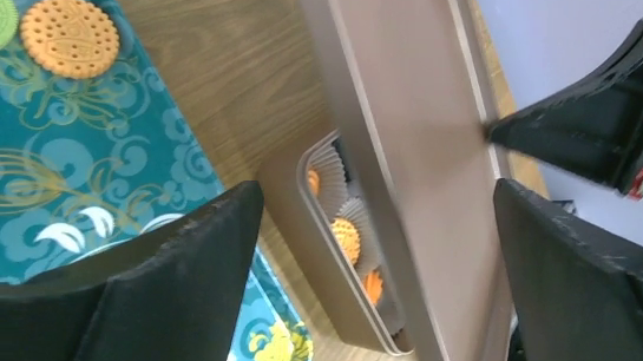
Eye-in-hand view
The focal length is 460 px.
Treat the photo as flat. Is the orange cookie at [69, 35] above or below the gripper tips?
above
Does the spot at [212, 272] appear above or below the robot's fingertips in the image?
below
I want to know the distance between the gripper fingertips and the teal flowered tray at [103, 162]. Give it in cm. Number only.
20.3
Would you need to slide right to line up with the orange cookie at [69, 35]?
no
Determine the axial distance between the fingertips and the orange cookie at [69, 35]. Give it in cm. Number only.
12.8
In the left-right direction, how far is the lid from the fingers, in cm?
0.3 right
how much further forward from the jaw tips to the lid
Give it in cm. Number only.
8.6
